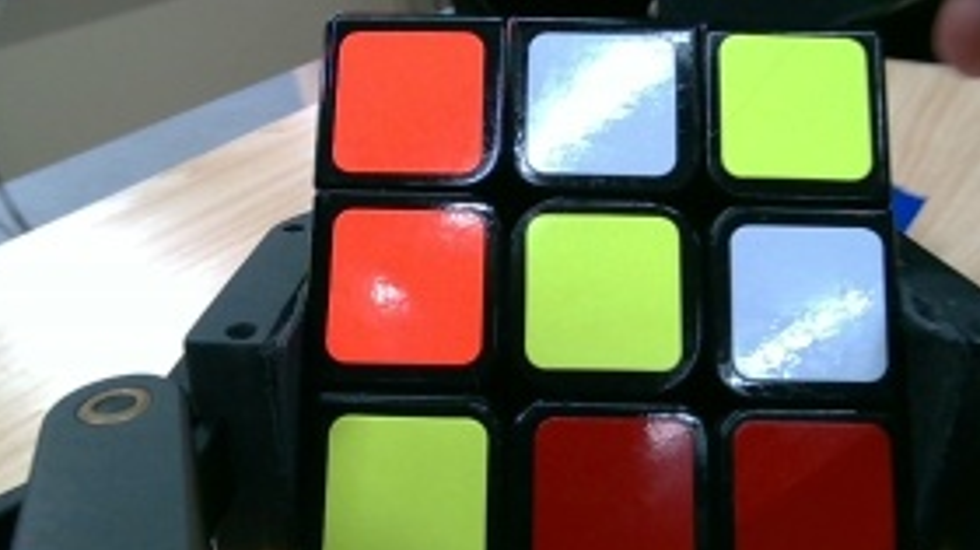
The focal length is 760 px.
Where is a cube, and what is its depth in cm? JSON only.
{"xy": [603, 310], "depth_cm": 7.9}
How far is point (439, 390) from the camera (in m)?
0.08
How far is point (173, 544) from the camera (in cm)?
5.4
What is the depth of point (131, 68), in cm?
151.6
